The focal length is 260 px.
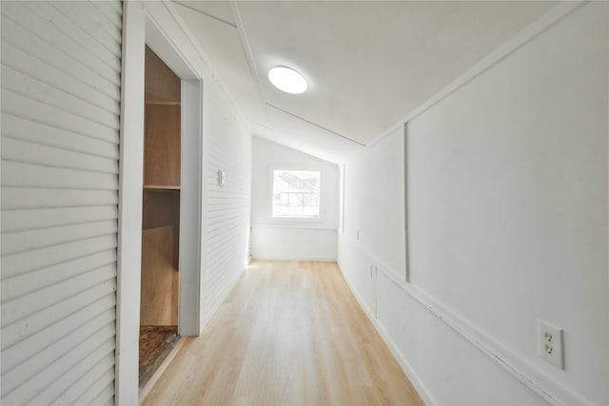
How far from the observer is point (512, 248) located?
3.01 feet

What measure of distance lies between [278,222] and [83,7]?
14.1 feet

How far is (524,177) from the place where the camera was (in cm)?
87

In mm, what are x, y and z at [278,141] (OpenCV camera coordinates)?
(-467, -1104, 4723)

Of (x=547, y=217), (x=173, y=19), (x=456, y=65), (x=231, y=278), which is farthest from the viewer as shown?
(x=231, y=278)

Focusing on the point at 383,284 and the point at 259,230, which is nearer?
the point at 383,284

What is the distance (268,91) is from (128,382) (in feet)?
7.20

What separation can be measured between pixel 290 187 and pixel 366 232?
99.0 inches

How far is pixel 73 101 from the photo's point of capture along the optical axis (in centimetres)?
88

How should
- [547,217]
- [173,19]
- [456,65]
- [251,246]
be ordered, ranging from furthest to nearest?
1. [251,246]
2. [173,19]
3. [456,65]
4. [547,217]

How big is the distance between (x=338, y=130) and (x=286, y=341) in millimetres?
2011

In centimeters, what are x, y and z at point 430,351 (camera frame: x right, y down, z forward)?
(69, 82, 146)

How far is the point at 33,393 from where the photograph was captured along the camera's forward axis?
29.6 inches

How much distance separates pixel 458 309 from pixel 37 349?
1.54 meters

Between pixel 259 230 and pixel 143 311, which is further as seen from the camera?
pixel 259 230

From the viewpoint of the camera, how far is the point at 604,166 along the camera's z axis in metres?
0.65

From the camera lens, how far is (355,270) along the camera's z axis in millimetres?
3336

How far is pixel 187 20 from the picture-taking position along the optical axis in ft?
5.47

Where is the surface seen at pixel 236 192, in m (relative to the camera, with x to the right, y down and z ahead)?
(-0.91, -0.14, 3.52)

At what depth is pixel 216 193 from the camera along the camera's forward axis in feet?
8.44

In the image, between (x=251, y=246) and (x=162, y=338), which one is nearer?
(x=162, y=338)

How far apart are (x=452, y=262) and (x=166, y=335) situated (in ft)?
7.22

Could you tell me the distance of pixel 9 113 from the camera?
684mm
